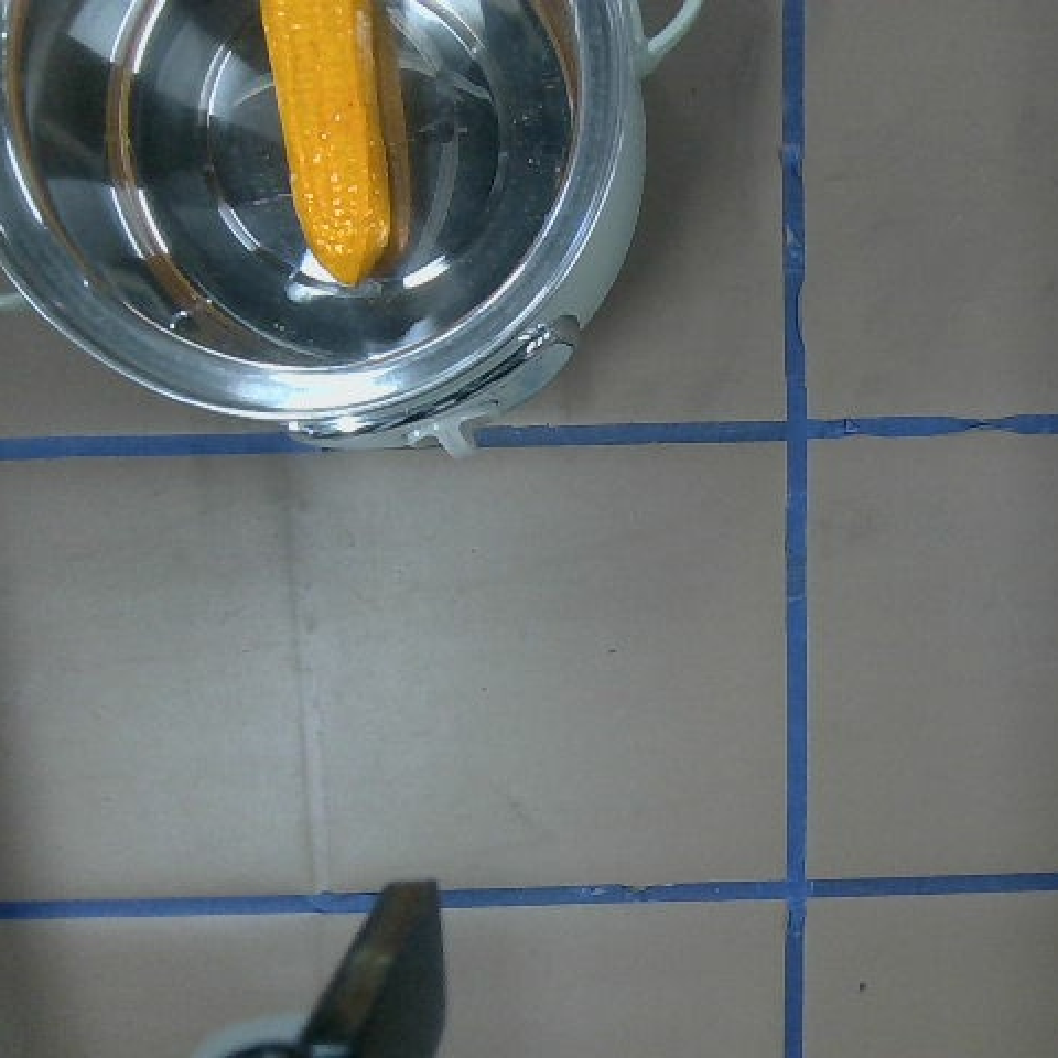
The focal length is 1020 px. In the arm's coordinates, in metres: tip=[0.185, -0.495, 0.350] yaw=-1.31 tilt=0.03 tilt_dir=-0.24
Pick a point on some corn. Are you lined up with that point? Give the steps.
Corn: at (320, 38)
Spot straight below the gripper: (688, 597)
Offset right in the image ≈ -0.141 m
Offset up in the image ≈ 0.233 m
Image right, in the arm's axes = (cos(yaw), sin(yaw)) = (cos(-1.31), sin(-1.31)) = (0.258, -0.966)
Image up, in the arm's axes = (-sin(yaw), cos(yaw)) = (0.966, 0.258)
Move = offset right × image right + offset up × image up = -0.141 × (0.258, -0.966) + 0.233 × (0.966, 0.258) = (0.189, 0.196) m
Target = tip + move = (0.185, -0.495) + (0.189, 0.196) = (0.374, -0.299) m
Distance to move = √(0.189² + 0.196²) = 0.272 m
Lined up (within 0.02 m)? 0.272 ≥ 0.02, so no
